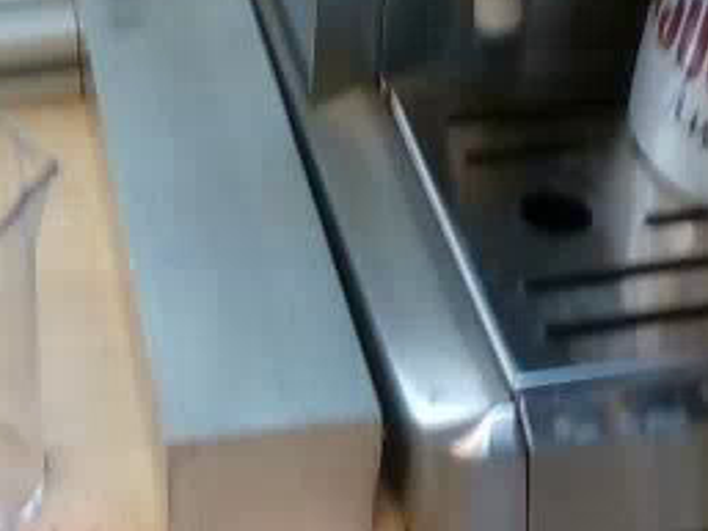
Input: Give the depth of the aluminium rail at (202, 210) relative to the camera. Give it in centimeters. No need to be exact. Just the number.
Output: 44
Input: Give the depth of the surface at (318, 433) relative to the camera. Give it in centimeters. No need to be exact. Just the number.
Output: 39
Input: Give the depth of the surface at (596, 108) relative to the camera. Give it in centimeters. No need to be exact. Just the number.
Output: 46
Input: Give the depth of the surface at (12, 185) relative to the camera. Give it in centimeters. No need to be exact. Just the number.
Output: 37
Input: Give the depth of the surface at (657, 133) relative to the camera. Give it in centimeters. No need to be exact. Just the number.
Output: 43
Input: Give the depth of the surface at (61, 411) relative to the camera. Give it in centimeters. No need to be exact. Just the number.
Output: 45
